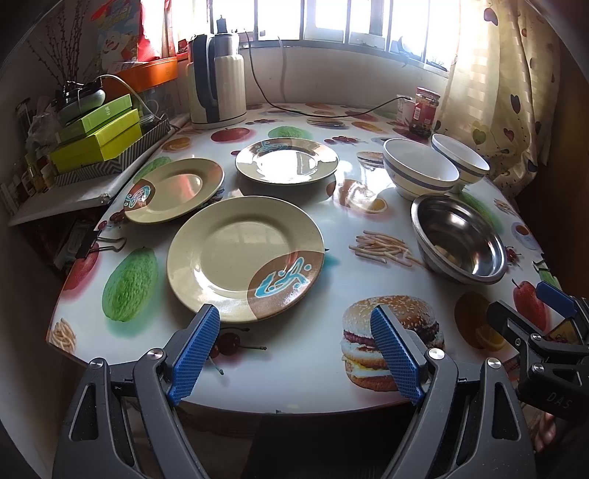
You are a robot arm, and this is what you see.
Question: Which lies at the greater depth: the kettle located at (x=217, y=77) or pixel (x=165, y=81)?
Answer: pixel (x=165, y=81)

Question: Judge whether the worktop located at (x=295, y=383) lies more than 250 mm away from the camera. (yes/no)
Answer: no

Question: How far is the worktop located at (x=295, y=383) away from the kettle located at (x=217, y=77)?
Answer: 542 mm

Question: Depth check: which is nearer the camera, pixel (x=397, y=66) or pixel (x=453, y=231)?
Answer: pixel (x=453, y=231)

Question: How far away does pixel (x=392, y=216) sit from the point where this was shot?
Answer: 255 mm

Question: In the actual world, pixel (x=380, y=255) is how far from pixel (x=392, y=216)?
Answer: 69 mm

